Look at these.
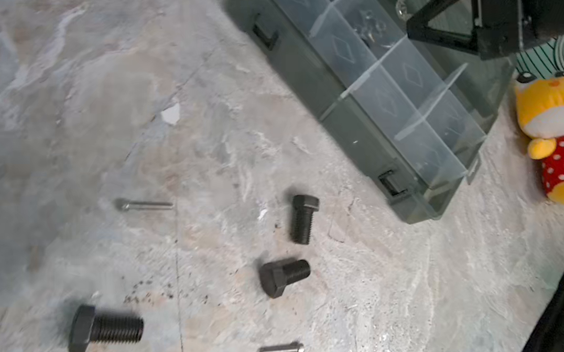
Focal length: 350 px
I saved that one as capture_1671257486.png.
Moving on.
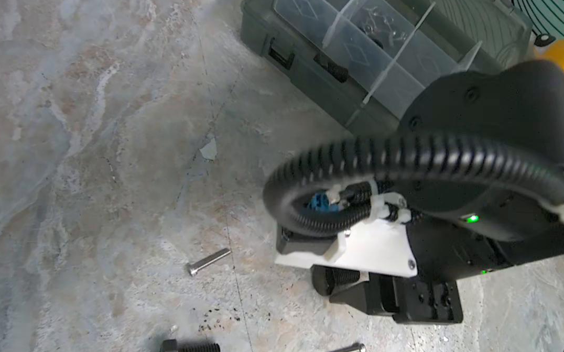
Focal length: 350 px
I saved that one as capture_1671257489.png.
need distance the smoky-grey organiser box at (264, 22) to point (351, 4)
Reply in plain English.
The segment joining the smoky-grey organiser box at (264, 22) and point (351, 4) has a length of 0.099 m.
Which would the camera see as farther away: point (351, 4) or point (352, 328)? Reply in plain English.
Between point (351, 4) and point (352, 328), the object deeper in the scene is point (351, 4).
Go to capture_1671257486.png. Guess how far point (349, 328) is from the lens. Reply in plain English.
Relative to the camera, point (349, 328) sits at a depth of 0.315 m.
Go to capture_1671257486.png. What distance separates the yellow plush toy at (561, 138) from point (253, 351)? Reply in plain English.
A straight line from the yellow plush toy at (561, 138) to point (253, 351) would be 0.491 m long.
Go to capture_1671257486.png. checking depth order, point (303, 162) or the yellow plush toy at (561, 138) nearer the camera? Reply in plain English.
Between point (303, 162) and the yellow plush toy at (561, 138), the lens is nearest to point (303, 162).
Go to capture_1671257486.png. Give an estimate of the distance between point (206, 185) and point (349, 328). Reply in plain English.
The direct distance between point (206, 185) and point (349, 328) works out to 0.173 m.
